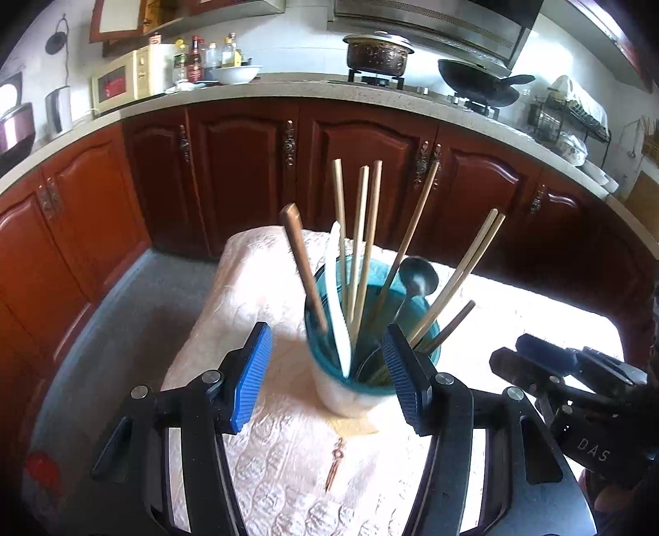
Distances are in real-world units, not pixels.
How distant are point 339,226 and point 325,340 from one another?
91 millimetres

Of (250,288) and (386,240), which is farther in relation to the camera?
(386,240)

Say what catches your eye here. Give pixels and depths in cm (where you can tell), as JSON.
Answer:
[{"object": "brown-handled utensil", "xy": [302, 264], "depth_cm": 16.3}, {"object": "metal ladle", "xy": [416, 273], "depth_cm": 20.9}, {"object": "small brown tag", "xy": [333, 466], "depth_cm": 20.1}, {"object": "teal-rimmed utensil holder", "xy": [329, 391]}, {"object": "white spoon", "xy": [333, 292], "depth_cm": 20.4}, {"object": "pot", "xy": [377, 51]}]

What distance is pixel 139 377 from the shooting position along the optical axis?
2.319 ft

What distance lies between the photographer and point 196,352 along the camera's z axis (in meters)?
0.276

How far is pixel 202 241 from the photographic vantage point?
1.026 m

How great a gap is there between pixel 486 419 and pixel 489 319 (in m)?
0.335

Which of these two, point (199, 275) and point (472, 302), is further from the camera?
point (199, 275)

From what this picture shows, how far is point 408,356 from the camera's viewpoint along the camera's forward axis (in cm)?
9.1

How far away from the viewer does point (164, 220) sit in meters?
0.985

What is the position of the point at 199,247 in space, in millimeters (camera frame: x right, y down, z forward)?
(-578, -103, 1054)

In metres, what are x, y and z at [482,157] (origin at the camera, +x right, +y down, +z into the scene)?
(0.465, -0.334, 0.597)

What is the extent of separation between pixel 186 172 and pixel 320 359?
3.015ft

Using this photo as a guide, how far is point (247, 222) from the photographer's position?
920mm

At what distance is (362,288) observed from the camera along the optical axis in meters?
0.212

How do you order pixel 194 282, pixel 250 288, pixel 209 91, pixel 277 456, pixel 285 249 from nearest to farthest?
pixel 277 456, pixel 250 288, pixel 285 249, pixel 209 91, pixel 194 282

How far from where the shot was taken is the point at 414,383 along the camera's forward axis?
0.251ft

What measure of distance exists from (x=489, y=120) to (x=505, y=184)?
0.210 metres
